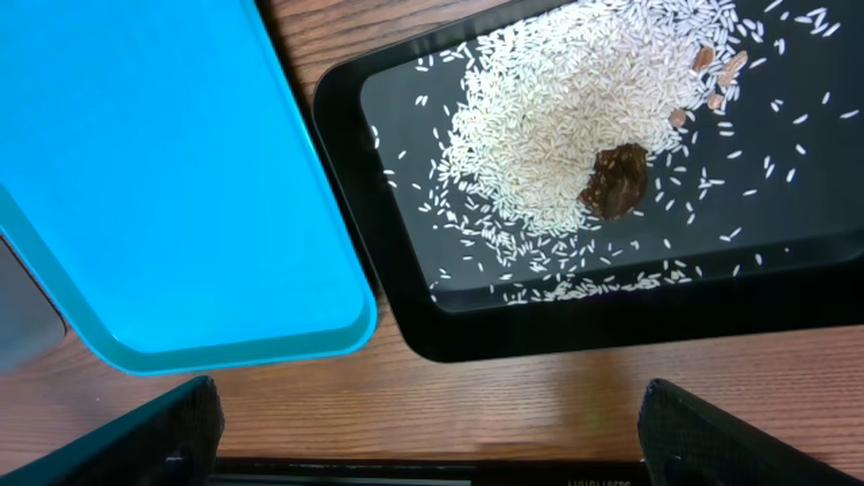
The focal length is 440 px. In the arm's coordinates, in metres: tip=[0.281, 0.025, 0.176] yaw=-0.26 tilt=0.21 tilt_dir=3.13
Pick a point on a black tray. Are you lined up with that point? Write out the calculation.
Black tray: at (461, 328)
Spot straight below the gripper: (495, 160)
Error right in the picture ≈ -0.014 m
Error up in the picture ≈ -0.118 m
Picture right, in the arm's axes = (cos(yaw), sin(yaw)) = (cos(-0.26), sin(-0.26)) = (0.966, -0.257)
Picture up, in the arm's axes = (-sin(yaw), cos(yaw)) = (0.257, 0.966)
Move = error right × picture right + error up × picture up = -0.014 × (0.966, -0.257) + (-0.118) × (0.257, 0.966) = (-0.044, -0.110) m
Target = tip + move = (0.281, 0.025) + (-0.044, -0.110) = (0.237, -0.085) m
Distance to move = √((-0.044)² + (-0.110)²) = 0.118 m
Lined up (within 0.02 m)? 0.118 ≥ 0.02, so no
